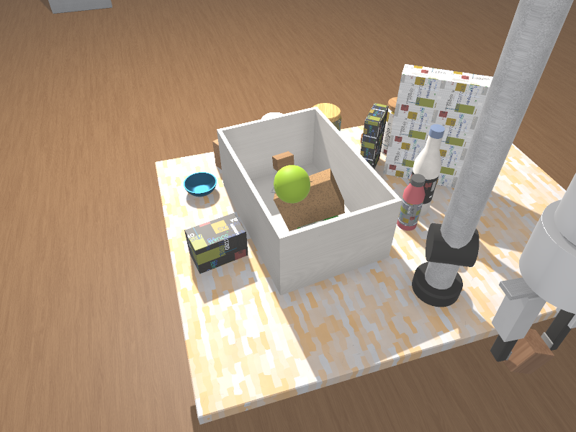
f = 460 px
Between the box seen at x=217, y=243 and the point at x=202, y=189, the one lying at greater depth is the point at x=202, y=189.
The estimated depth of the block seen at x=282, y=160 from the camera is 1033 millimeters.
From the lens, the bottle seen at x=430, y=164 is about 1008 millimeters away.
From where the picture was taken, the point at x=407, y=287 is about 957 millimeters away.
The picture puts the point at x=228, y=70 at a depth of 3002 millimeters.
